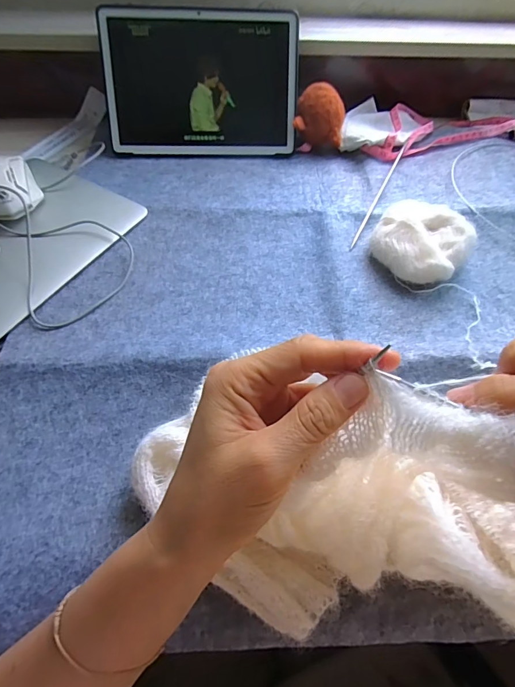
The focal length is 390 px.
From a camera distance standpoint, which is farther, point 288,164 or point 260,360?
point 288,164

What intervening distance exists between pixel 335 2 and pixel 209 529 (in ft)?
2.24

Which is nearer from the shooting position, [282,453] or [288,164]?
[282,453]

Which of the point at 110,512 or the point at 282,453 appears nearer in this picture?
the point at 282,453

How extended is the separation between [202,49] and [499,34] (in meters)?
0.42

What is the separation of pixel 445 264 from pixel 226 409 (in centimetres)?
31.5

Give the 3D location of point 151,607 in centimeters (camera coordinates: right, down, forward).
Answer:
(-4.8, 12.1, 18.1)

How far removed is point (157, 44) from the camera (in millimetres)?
483

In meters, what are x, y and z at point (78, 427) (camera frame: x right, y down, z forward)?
(-0.145, 0.068, 0.320)

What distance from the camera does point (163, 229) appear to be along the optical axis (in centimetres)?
44.4

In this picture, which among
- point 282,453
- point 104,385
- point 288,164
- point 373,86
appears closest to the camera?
point 282,453

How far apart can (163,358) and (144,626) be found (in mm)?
198

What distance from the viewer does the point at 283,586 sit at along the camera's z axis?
0.786 feet

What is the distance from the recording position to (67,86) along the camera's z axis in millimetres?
633

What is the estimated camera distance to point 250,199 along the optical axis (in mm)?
478

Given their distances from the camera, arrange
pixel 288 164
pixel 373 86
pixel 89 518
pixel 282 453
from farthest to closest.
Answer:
pixel 373 86 > pixel 288 164 > pixel 89 518 > pixel 282 453

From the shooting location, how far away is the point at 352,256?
0.43 meters

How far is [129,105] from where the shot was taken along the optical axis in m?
0.50

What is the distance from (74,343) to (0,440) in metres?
0.10

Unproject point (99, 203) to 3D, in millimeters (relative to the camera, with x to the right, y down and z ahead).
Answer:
(-180, -160, 452)

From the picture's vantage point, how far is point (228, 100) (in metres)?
0.51

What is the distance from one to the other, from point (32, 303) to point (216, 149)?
1.025 ft

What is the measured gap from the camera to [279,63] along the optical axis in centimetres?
49.5
